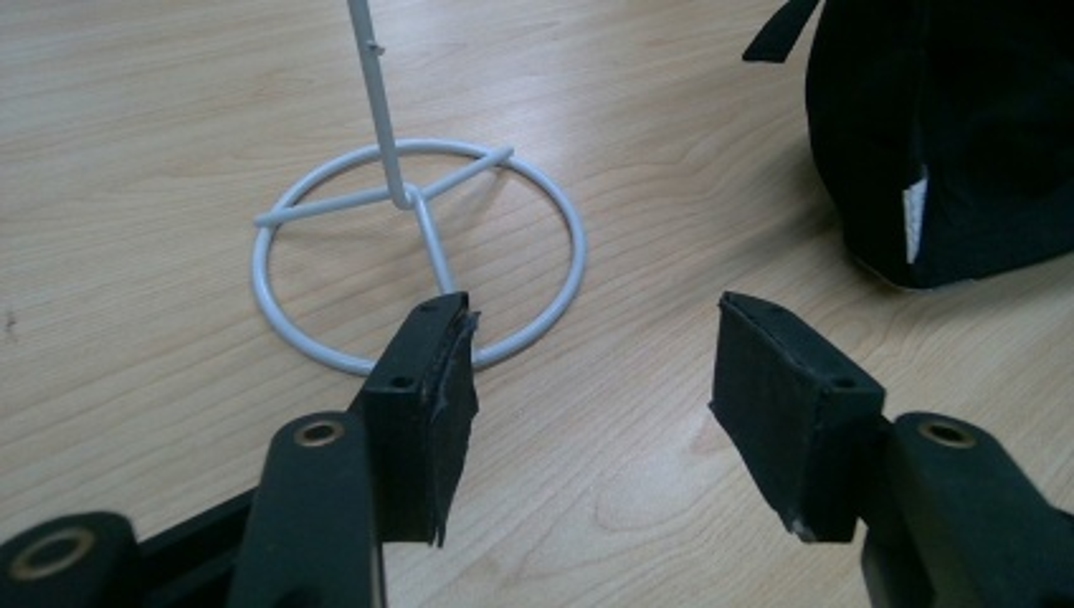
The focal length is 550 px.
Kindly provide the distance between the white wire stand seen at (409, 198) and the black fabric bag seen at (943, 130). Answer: Best guess: 206 millimetres.
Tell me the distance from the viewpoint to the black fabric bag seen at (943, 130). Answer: Somewhere near 209 millimetres.
